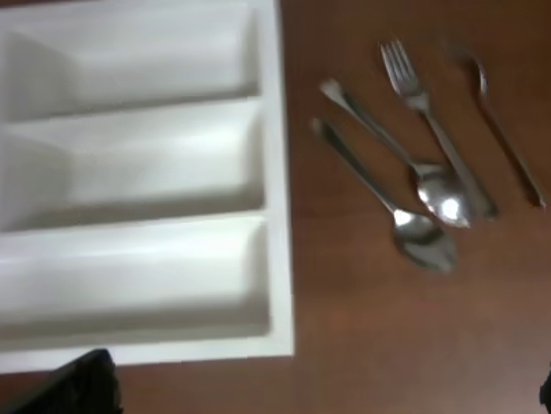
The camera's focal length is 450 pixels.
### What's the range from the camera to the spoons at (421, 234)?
It's about 39.5 cm away.

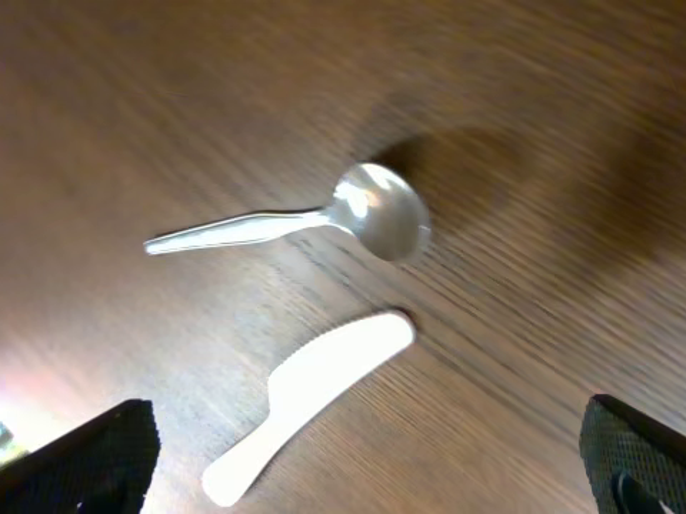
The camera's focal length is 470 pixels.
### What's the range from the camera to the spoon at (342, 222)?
It's about 13.4 cm away.

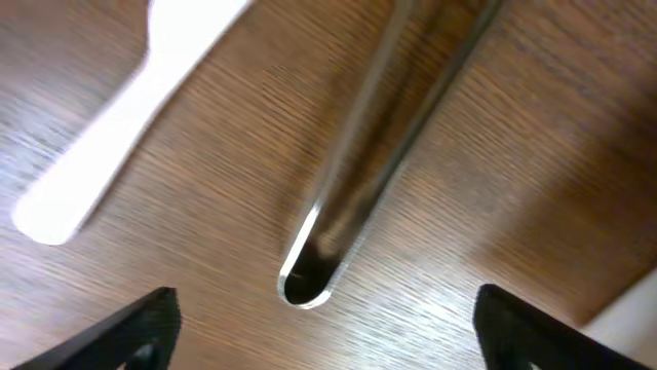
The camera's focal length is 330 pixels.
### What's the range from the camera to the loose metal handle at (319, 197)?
It's about 13.7 cm away.

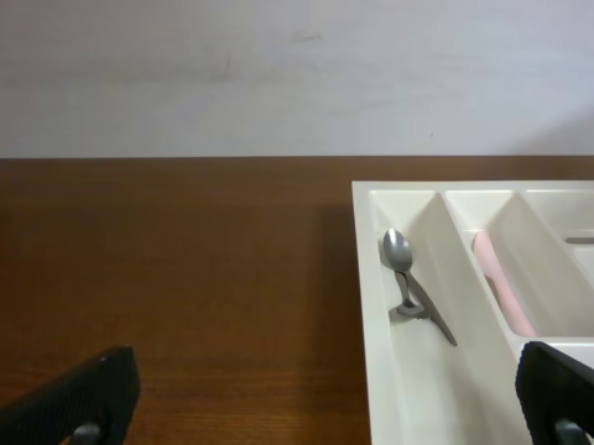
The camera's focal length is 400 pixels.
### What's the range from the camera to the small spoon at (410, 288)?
It's about 35.3 cm away.

